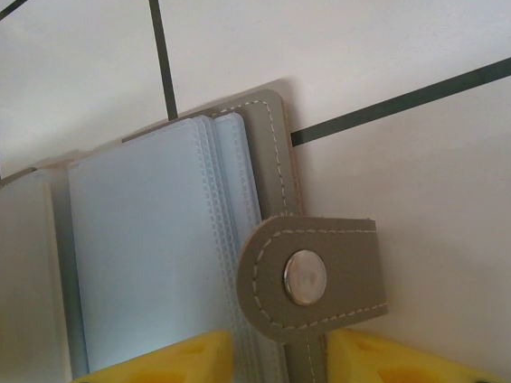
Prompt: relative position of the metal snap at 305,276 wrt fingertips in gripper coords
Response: 0.003 m right, 0.035 m up and 0.017 m back.

